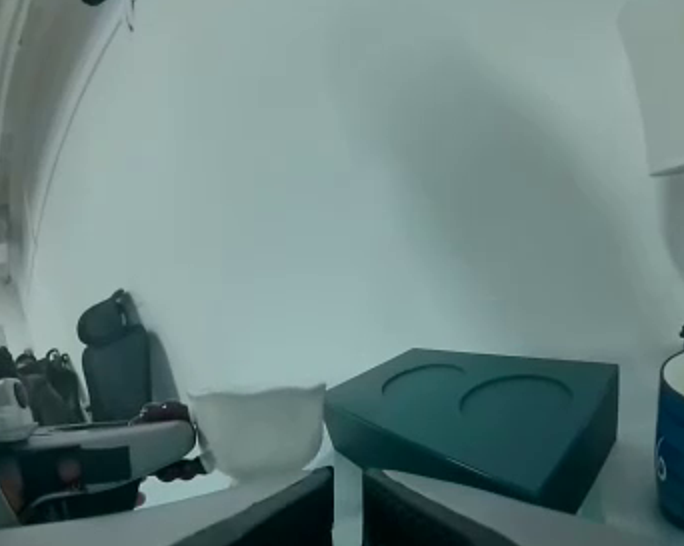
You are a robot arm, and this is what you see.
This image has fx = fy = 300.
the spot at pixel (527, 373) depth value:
20.6cm
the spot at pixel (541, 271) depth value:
34.7cm
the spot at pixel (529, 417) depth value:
15.6cm
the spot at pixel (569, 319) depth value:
33.2cm
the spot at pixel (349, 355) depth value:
51.8cm
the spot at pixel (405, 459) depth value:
17.8cm
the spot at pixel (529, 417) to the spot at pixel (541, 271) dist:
25.3cm
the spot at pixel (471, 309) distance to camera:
40.0cm
